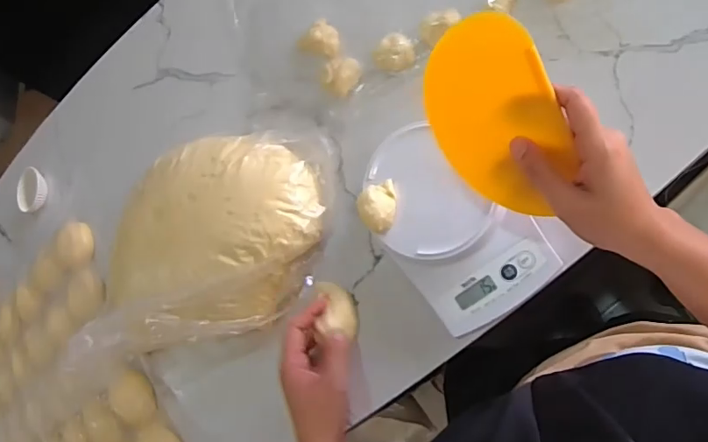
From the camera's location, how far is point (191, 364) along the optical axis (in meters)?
0.612

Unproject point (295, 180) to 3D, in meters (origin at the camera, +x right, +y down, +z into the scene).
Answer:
(-0.058, -0.038, 0.526)

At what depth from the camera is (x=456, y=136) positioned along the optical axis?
0.372 m

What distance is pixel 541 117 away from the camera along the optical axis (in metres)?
0.327

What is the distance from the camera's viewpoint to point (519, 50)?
12.10 inches

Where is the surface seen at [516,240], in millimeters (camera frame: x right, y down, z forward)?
(142, 18, 460)

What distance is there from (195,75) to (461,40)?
415 mm

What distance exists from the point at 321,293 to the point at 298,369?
0.082 m

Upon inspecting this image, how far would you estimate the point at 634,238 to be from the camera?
320 millimetres

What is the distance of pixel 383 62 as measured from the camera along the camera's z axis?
1.748 feet

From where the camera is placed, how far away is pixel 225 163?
20.71 inches

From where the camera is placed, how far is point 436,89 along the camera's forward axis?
1.183 feet

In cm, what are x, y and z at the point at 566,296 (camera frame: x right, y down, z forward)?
(46.0, 17.5, 112.6)

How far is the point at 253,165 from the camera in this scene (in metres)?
0.518
